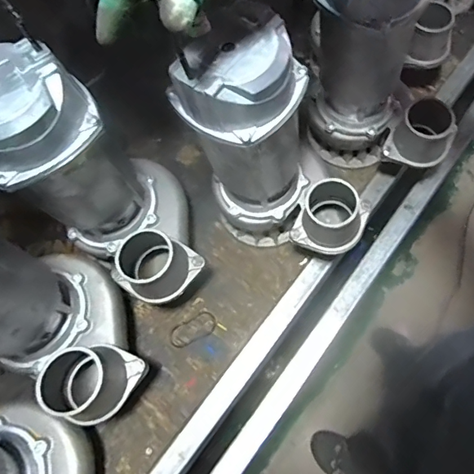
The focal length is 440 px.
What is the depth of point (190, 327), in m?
0.671
